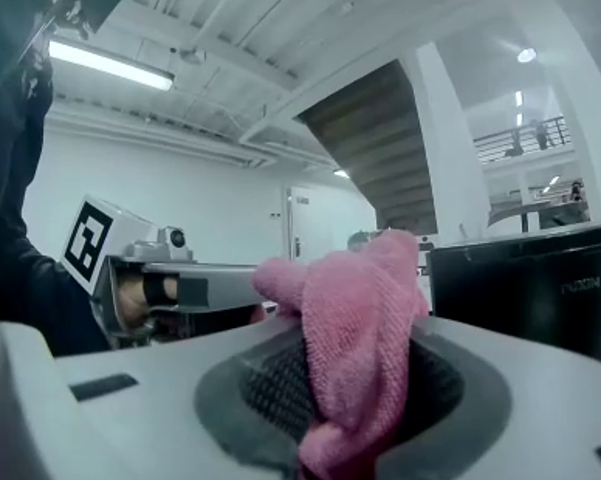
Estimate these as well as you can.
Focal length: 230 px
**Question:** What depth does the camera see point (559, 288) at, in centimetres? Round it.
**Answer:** Somewhere near 19 centimetres.

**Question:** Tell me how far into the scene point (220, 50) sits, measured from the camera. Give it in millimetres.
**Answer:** It's roughly 1501 millimetres from the lens.

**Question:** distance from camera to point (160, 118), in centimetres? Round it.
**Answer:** 254 centimetres or so.

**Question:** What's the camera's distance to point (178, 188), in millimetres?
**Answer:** Approximately 2861 millimetres.

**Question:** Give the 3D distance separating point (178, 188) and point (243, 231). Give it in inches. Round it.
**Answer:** Close to 42 inches.

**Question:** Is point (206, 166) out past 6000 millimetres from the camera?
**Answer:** no

